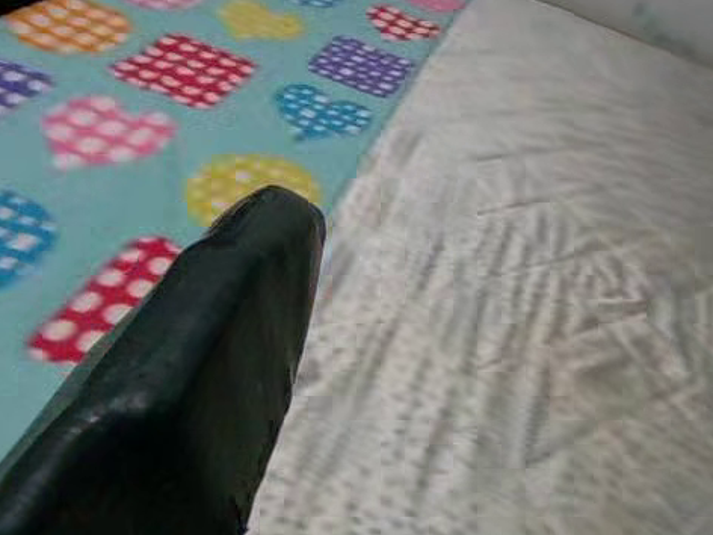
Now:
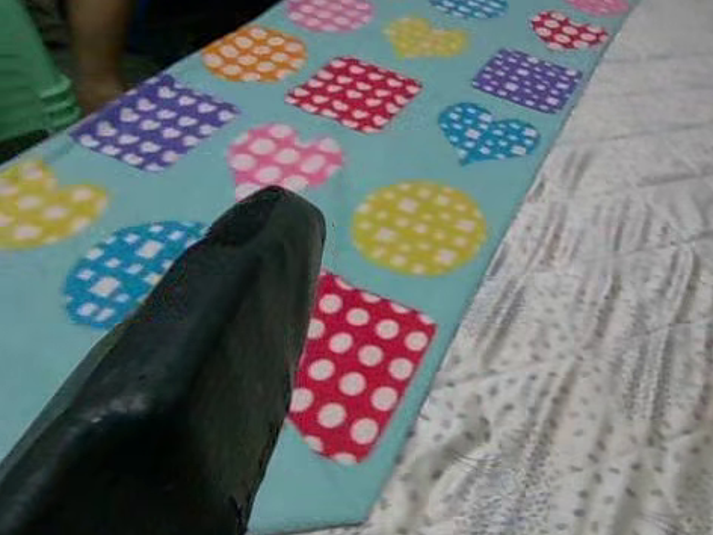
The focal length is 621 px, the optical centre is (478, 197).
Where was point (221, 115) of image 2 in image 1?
[32, 84]
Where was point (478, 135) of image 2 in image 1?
[313, 114]
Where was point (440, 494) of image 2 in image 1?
hidden
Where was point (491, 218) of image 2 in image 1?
[324, 189]
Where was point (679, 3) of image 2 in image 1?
[505, 6]
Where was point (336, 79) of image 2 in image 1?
[165, 56]
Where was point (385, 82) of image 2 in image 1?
[219, 61]
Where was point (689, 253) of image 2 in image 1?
[503, 218]
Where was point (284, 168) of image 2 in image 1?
[108, 139]
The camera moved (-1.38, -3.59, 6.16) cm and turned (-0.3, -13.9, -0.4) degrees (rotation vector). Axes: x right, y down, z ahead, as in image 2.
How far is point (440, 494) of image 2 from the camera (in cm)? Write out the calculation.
In image 1: hidden, so can't triangulate
Estimated depth ≈ 42.9 cm
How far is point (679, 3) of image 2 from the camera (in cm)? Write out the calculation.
In image 1: (505, 6)
Lens distortion: small
With the camera's turn undone = (505, 6) rotated by (0.3, 13.9, 0.4) degrees = (662, -5)
Shift in x = 662 - 679 = -17 px
Pixels from centre = 662 - 478 = 184 px
Depth = (focal length × move right - pixels from centre × move ahead) / shift = (621 × (-1.38) - 184 × 6.16) / (-17) = (-856.98 - 1133.44) / (-17) = -1990.42 / (-17) = 117.1 cm
